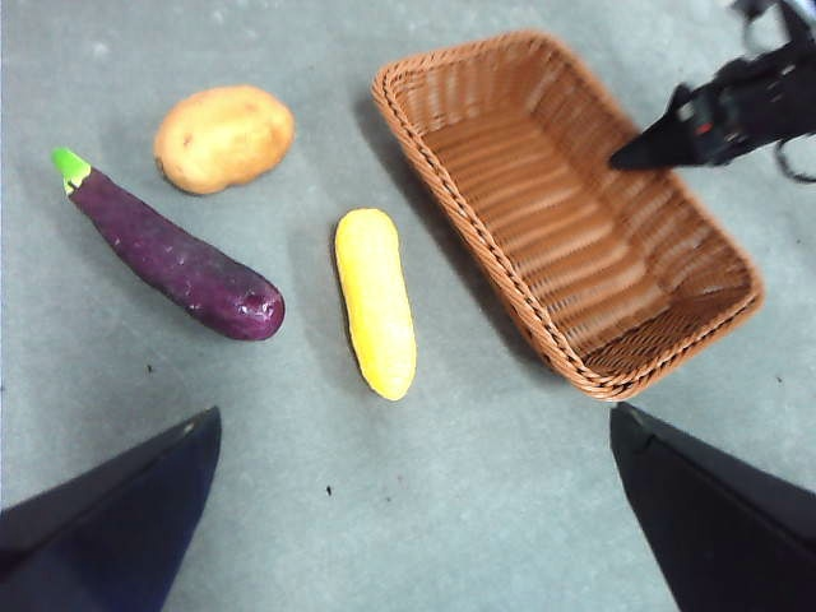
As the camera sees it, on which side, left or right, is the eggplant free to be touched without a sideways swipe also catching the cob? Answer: left
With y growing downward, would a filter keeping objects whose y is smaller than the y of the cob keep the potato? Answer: yes
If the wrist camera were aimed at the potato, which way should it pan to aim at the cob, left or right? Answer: right
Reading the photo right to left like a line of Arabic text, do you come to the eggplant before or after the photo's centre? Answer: after
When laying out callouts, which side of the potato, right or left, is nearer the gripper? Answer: right
